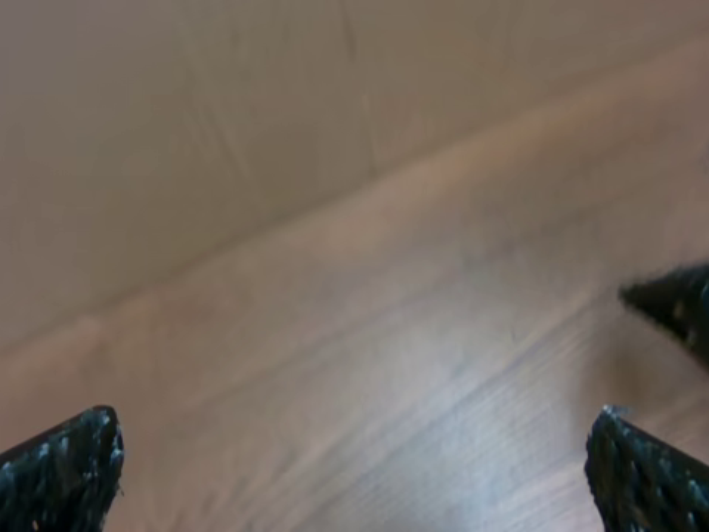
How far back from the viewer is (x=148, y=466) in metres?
0.470

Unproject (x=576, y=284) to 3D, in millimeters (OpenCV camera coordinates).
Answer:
(232, 19, 495)

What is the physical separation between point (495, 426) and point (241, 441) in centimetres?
24.3

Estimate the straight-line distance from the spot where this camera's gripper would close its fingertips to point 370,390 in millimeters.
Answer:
389

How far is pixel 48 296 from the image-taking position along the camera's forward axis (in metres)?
0.530

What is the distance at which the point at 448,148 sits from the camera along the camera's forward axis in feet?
2.004

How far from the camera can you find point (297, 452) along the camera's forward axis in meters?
0.455

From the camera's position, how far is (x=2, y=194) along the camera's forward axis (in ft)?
1.372

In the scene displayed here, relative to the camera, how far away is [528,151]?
590 millimetres

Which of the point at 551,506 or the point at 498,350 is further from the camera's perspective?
the point at 498,350

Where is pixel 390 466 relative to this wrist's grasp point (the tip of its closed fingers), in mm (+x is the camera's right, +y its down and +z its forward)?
(33, 149, 341)

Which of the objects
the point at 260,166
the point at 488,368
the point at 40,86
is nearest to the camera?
the point at 40,86

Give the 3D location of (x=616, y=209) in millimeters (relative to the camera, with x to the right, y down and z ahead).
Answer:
(295, -64, 532)

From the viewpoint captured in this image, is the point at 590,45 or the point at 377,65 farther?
the point at 590,45

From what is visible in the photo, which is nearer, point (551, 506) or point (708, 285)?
point (708, 285)

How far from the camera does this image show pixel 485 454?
42.9 centimetres

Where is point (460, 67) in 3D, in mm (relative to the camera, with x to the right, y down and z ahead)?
(116, -218, 523)

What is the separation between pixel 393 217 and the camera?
0.571 m

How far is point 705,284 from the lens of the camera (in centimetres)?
25.3

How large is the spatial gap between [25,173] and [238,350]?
25.4 cm

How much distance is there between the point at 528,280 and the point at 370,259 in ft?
0.568

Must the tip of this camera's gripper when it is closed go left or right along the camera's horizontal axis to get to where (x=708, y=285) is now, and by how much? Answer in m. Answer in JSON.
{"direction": "right", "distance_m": 0.190}

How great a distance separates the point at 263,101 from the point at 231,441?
0.329 meters

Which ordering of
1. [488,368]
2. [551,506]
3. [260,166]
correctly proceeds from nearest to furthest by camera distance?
[551,506], [488,368], [260,166]

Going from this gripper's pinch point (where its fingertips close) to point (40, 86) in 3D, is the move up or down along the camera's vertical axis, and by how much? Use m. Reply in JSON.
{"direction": "up", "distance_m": 0.170}

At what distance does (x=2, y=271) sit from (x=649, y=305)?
0.571 m

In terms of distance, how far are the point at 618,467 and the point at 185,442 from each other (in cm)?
46.7
